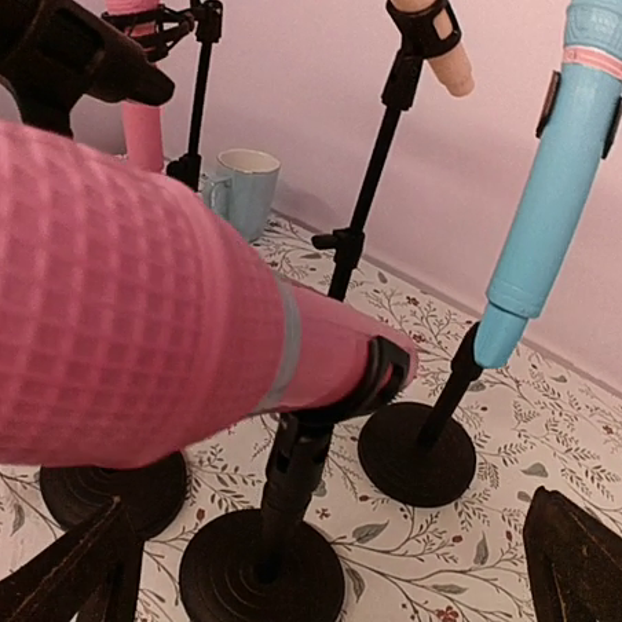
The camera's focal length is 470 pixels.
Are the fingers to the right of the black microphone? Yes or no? yes
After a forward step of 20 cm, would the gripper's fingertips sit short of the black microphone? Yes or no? no
